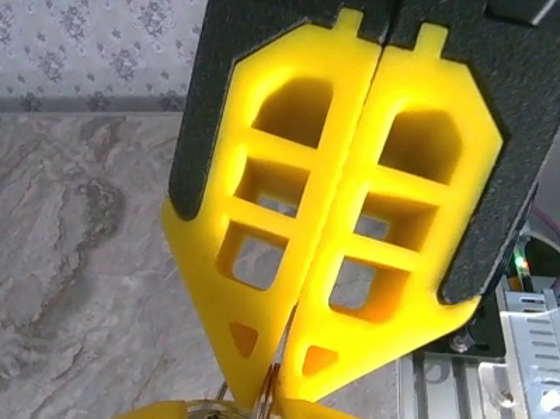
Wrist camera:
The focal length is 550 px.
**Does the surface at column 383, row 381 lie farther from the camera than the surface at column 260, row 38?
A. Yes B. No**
A

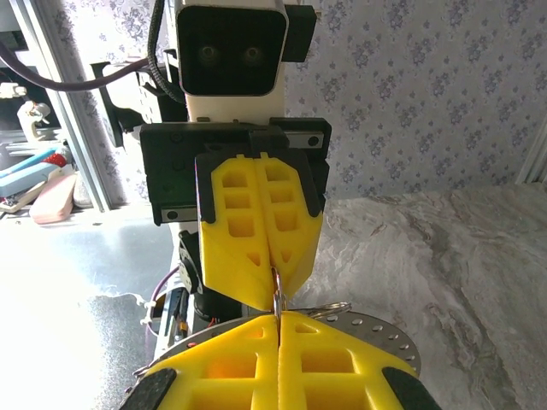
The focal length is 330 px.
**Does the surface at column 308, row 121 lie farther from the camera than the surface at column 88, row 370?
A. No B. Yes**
A

